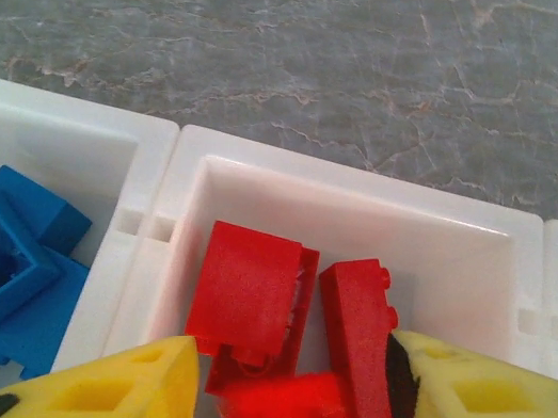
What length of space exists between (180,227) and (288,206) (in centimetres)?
4.0

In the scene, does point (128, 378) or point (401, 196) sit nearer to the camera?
point (128, 378)

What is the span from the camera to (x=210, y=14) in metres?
0.242

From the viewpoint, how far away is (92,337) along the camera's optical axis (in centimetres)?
11.1

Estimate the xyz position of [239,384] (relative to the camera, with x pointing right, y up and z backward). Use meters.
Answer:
(-0.013, -0.060, -0.144)

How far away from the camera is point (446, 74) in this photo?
9.64 inches

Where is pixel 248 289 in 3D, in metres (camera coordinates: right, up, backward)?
(-0.010, -0.026, -0.138)

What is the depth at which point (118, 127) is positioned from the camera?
131 mm

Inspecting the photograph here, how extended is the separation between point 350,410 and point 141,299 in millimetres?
93

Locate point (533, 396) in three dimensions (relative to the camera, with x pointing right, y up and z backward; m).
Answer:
(0.039, -0.029, -0.064)

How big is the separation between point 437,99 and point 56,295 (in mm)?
215

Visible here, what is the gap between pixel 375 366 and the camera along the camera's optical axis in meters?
0.158

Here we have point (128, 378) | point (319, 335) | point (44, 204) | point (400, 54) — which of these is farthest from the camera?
point (400, 54)

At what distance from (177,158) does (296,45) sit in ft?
0.471

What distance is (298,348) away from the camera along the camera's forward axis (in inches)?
6.46

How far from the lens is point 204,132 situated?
0.132 meters

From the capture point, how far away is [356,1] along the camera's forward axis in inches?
10.05

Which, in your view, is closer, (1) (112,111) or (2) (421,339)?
(2) (421,339)

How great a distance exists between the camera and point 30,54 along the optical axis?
8.79 inches

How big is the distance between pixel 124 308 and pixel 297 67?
171mm

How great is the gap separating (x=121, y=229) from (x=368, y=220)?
0.078 meters

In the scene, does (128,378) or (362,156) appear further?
(362,156)

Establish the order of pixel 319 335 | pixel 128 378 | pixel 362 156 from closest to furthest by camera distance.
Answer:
pixel 128 378 < pixel 319 335 < pixel 362 156
